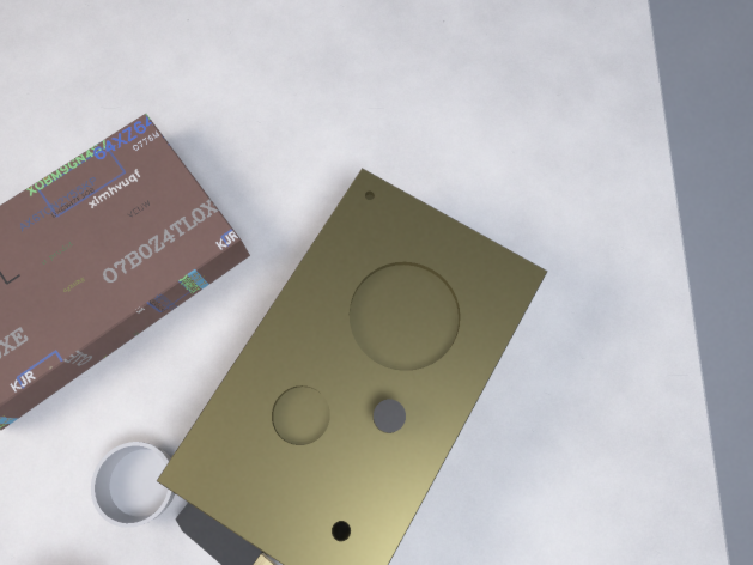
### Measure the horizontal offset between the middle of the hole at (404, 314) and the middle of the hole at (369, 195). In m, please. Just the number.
0.057

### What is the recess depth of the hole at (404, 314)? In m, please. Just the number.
0.005

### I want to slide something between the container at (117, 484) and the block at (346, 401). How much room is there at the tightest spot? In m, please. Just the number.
0.005

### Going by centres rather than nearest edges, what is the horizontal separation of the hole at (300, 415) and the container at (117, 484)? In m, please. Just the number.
0.086

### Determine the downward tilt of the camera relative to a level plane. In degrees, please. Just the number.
75

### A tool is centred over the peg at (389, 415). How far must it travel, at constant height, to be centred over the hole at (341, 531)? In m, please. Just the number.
0.048

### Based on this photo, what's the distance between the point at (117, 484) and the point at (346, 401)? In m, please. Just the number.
0.129

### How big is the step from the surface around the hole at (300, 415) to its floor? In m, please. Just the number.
0.005

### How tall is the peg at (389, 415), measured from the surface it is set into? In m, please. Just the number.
0.012

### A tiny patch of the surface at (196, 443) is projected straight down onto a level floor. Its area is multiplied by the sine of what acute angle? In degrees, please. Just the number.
90

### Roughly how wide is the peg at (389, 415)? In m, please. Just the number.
0.013

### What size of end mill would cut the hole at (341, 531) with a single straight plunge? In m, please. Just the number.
0.008

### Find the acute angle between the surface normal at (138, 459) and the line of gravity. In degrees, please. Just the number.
0

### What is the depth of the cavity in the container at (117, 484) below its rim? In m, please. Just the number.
0.014

